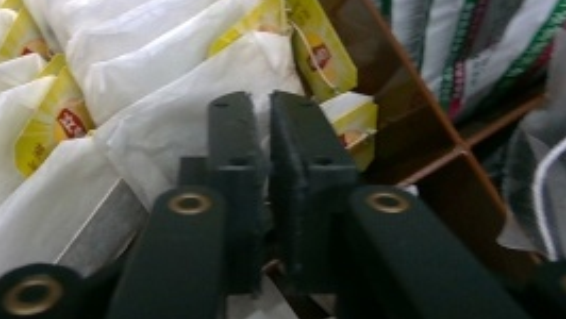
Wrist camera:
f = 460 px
Seen from the camera, the surface at (73, 196) lies at a depth of 4.1 inches.
Along the camera's viewing axis, the surface at (547, 222) is 3.8 inches out.
From the lens, the surface at (1, 49) is about 4.1 inches away.
In this image, the depth of the surface at (558, 15) is roughly 4.1 inches.
The range from the camera to the surface at (32, 156) is 4.0 inches.
Between the surface at (558, 15) and the surface at (547, 222), the distance is 1.7 inches.
The surface at (11, 192) sits 3.9 inches from the camera.
The range from the camera to the surface at (145, 71) is 4.2 inches.
